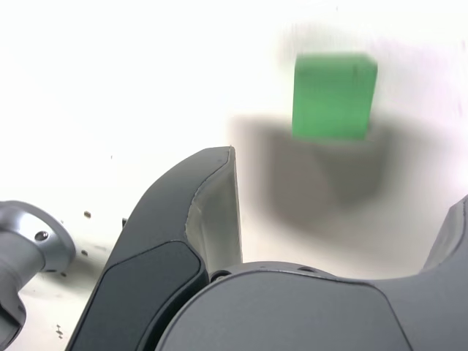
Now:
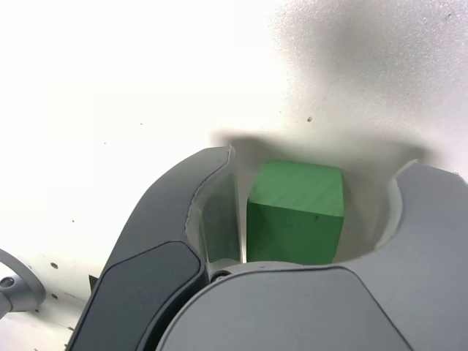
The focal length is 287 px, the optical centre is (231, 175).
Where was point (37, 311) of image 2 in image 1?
[64, 275]
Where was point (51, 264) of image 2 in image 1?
[84, 213]
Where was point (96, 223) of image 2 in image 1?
[134, 156]
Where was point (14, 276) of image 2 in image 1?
[48, 229]
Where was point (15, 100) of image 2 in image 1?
[67, 33]
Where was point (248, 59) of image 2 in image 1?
out of view
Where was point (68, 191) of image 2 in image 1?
[109, 125]
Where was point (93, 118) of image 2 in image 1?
[142, 40]
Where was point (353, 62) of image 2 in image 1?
out of view
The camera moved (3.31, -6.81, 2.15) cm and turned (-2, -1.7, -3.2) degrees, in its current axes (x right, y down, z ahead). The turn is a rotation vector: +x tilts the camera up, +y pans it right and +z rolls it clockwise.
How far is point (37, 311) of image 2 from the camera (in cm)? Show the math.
In image 1: (64, 275)
Lens distortion: small
With the camera's turn undone = (64, 275) rotated by (2, 1.7, 3.2) degrees = (72, 253)
Parallax in y = 253 - 311 = -58 px
Pixels from centre = 253 - 175 = 78 px
Depth = (focal length * move down - pixels from centre * move ahead) / parallax = (287 * (-6.81) - 78 * 2.15) / (-58) = (-1954.47 - 167.7) / (-58) = -2122.17 / (-58) = 36.6 cm
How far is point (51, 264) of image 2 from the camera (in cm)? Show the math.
In image 1: (84, 213)
Lens distortion: small
With the camera's turn undone = (84, 213) rotated by (2, 1.7, 3.2) degrees = (94, 195)
Parallax in y = 195 - 264 = -69 px
Pixels from centre = 195 - 175 = 20 px
Depth = (focal length * move down - pixels from centre * move ahead) / parallax = (287 * (-6.81) - 20 * 2.15) / (-69) = (-1954.47 - 43) / (-69) = -1997.47 / (-69) = 28.9 cm
